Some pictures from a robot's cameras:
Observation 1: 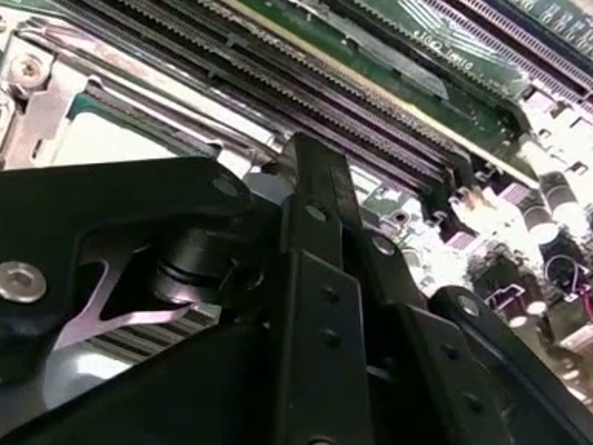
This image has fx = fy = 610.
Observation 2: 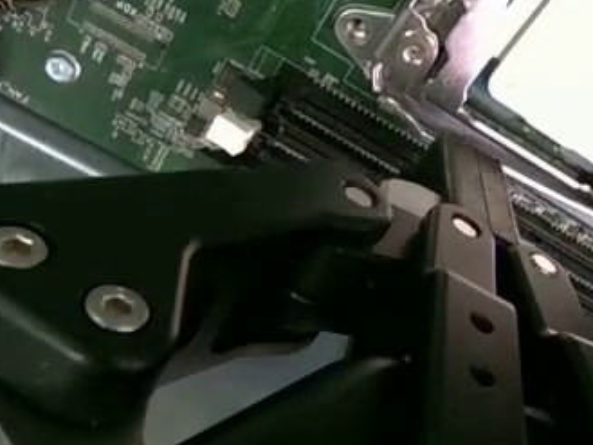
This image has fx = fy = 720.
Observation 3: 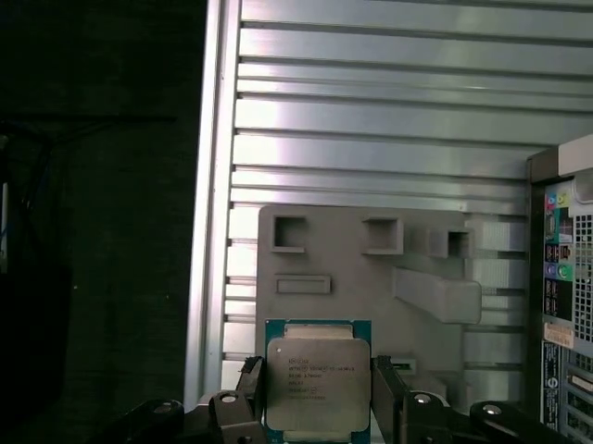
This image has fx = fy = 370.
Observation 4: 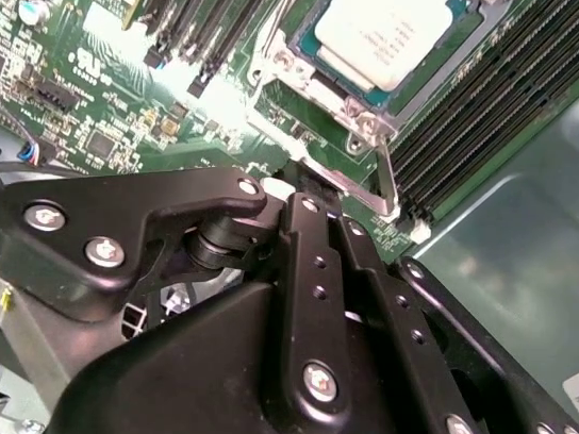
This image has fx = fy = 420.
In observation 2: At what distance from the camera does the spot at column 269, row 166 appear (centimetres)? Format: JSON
{"result_cm": 11.4}
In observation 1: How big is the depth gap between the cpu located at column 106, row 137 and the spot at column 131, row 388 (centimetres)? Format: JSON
{"result_cm": 9.3}
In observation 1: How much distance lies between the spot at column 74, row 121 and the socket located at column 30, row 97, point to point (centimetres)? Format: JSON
{"result_cm": 1.5}
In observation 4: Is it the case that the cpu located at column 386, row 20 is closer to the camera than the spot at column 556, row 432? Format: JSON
{"result": false}
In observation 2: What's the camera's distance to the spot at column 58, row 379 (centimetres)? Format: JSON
{"result_cm": 7.4}
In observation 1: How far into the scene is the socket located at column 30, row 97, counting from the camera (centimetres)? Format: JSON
{"result_cm": 16.2}
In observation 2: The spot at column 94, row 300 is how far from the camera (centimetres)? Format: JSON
{"result_cm": 7.8}
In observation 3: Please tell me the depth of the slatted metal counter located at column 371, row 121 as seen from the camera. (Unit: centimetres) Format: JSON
{"result_cm": 39.5}
